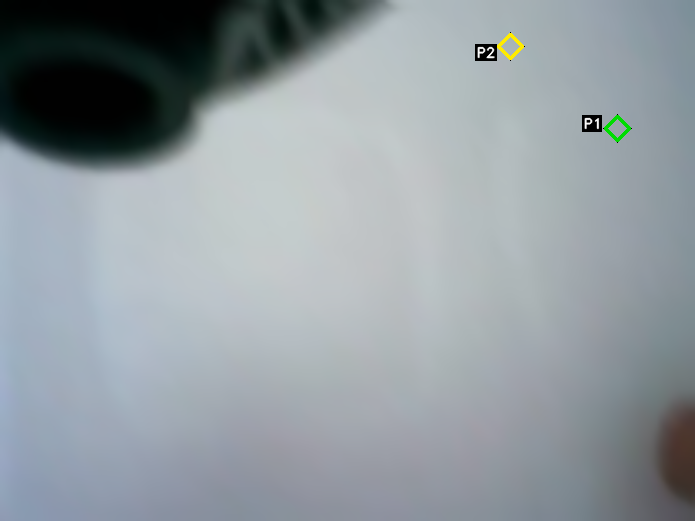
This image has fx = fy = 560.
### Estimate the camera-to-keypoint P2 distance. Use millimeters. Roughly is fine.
Relative to the camera, keypoint P2 sits at a depth of 197 millimeters.

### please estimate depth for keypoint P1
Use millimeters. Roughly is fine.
Keypoint P1 sits 204 millimeters from the camera.

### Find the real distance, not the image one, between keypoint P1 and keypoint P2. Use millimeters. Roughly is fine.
The distance of keypoint P1 from keypoint P2 is about 49 millimeters.

